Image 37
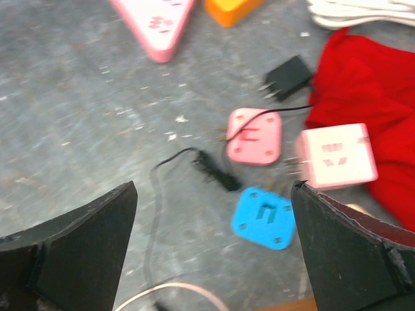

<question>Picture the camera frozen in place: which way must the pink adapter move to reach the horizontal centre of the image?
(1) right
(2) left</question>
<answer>2</answer>
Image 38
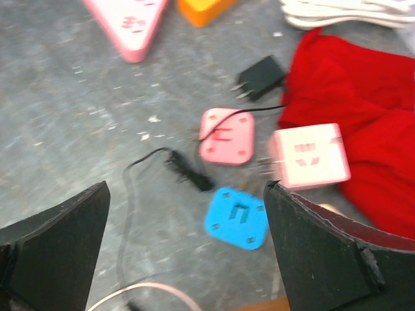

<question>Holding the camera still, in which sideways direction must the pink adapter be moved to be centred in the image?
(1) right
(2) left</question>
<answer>2</answer>
